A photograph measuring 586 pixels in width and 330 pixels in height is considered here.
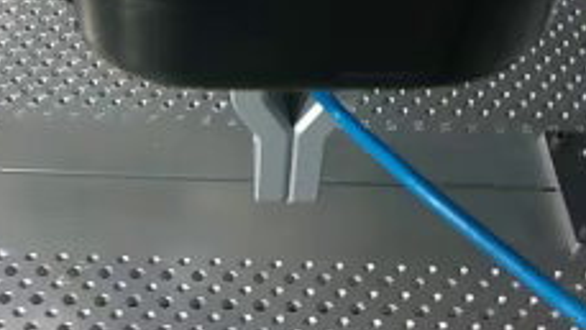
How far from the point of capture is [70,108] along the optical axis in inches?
22.56

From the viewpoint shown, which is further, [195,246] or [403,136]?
[403,136]

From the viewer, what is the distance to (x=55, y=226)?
0.51 meters

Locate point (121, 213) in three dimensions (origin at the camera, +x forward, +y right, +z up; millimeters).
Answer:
(519, -116, -33)

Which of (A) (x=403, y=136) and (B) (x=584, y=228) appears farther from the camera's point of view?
(A) (x=403, y=136)

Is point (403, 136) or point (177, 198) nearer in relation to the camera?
point (177, 198)

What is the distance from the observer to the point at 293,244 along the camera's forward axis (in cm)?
51.5

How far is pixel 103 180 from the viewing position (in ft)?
1.75

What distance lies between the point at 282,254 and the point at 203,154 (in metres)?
0.10

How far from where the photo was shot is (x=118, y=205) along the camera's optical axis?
1.714 feet

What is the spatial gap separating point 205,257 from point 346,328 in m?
0.10

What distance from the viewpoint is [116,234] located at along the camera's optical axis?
0.51m

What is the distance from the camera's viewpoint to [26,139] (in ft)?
1.81

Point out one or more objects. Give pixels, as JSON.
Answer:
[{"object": "cable", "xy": [495, 241]}]

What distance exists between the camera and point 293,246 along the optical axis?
1.687ft

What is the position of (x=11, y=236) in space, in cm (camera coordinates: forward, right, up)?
(49.9, -18.5, -4.7)

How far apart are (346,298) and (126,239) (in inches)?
5.82

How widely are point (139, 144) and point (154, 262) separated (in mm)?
99
